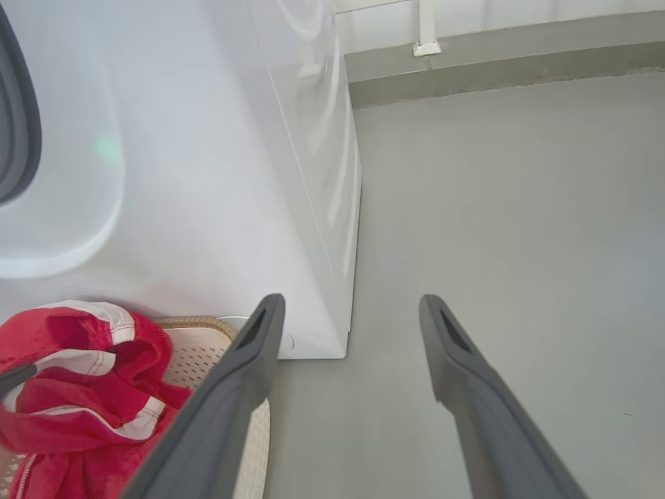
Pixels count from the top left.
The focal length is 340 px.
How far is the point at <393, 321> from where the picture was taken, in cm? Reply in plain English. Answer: The point at <393, 321> sits 45.8 cm from the camera.
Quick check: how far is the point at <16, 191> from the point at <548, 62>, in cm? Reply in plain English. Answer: Taking depth into account, the point at <16, 191> and the point at <548, 62> are 102.4 cm apart.
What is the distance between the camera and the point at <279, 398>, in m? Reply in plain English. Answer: In this image, the depth of the point at <279, 398> is roughly 0.419 m.
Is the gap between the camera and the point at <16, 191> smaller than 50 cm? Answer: Yes.
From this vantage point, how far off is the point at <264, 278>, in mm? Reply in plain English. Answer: From where the picture was taken, the point at <264, 278> is about 306 mm away.
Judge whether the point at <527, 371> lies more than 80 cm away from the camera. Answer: No.
